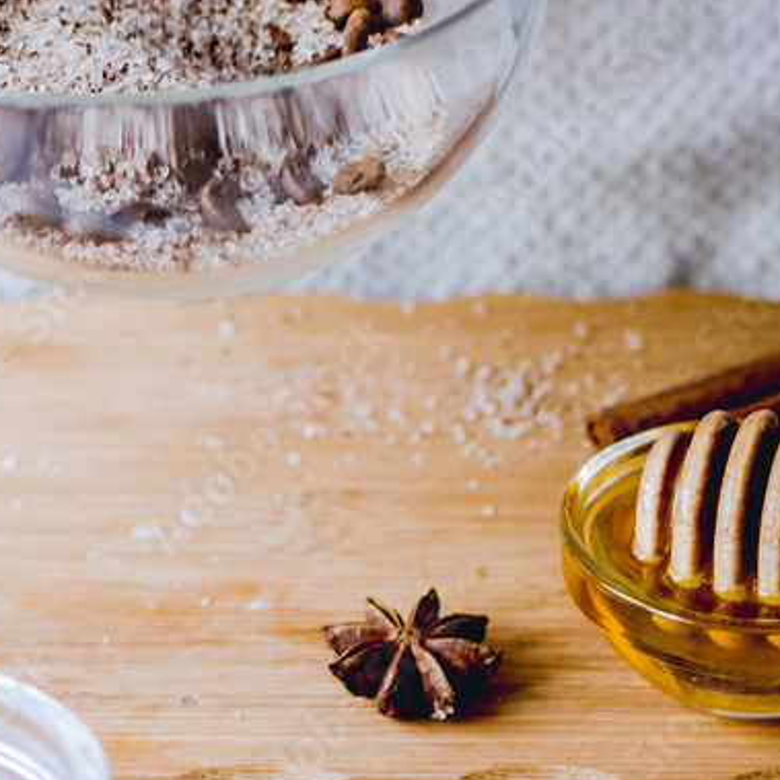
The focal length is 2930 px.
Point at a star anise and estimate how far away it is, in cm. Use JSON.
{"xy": [414, 659], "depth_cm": 53.6}
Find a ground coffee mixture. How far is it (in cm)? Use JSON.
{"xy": [126, 5], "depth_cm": 54.6}
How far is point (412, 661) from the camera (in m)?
0.536
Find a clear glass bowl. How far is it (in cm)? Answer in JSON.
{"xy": [182, 140], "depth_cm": 48.6}
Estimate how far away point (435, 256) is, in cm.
71.5
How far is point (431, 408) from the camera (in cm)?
62.9
